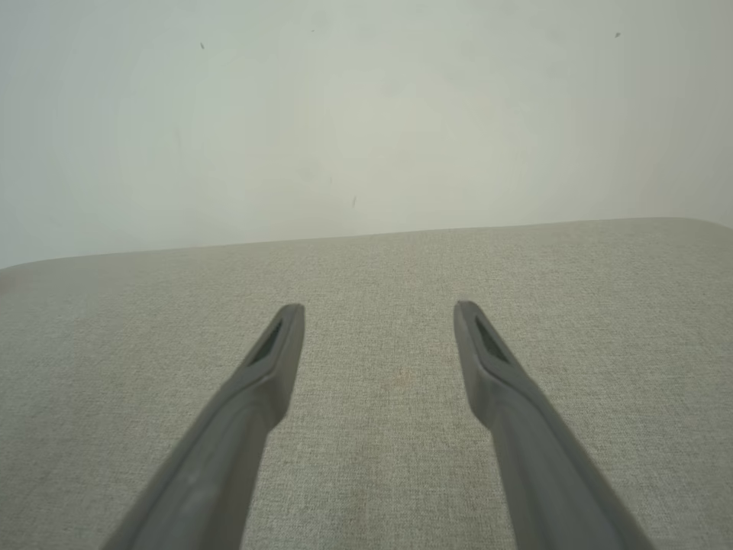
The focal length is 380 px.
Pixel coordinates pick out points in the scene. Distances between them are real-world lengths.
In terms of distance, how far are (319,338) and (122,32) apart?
23.78 inches

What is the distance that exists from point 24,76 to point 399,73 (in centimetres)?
61.4

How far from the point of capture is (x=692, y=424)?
0.18 meters

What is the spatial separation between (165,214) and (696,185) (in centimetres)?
89.7

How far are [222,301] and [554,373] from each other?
284 mm

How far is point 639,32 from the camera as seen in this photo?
482 mm

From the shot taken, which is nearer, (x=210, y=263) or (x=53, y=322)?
(x=53, y=322)

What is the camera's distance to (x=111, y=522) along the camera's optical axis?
18.3 centimetres

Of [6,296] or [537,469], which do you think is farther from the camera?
[6,296]

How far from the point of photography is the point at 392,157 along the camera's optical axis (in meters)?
0.60

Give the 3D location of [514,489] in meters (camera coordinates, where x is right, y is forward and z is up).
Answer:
(0.027, 0.063, -0.040)

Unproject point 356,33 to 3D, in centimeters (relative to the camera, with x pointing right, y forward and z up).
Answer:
(-1.3, 53.9, 33.5)

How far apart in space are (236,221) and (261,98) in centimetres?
21.1

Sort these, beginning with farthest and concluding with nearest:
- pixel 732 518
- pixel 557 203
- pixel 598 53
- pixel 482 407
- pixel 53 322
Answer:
pixel 557 203, pixel 598 53, pixel 53 322, pixel 732 518, pixel 482 407

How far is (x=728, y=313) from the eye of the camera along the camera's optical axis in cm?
24.7

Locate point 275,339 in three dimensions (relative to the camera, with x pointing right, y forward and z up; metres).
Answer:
(-0.023, 0.097, -0.017)

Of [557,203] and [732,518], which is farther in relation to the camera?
[557,203]

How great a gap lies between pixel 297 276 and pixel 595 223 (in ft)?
1.19

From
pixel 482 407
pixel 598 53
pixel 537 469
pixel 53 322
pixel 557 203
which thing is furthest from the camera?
pixel 557 203

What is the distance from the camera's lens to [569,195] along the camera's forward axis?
583mm

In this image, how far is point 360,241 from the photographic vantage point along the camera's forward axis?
1.512 ft

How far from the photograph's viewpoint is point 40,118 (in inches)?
26.18

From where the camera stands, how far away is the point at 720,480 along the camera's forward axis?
0.15 m
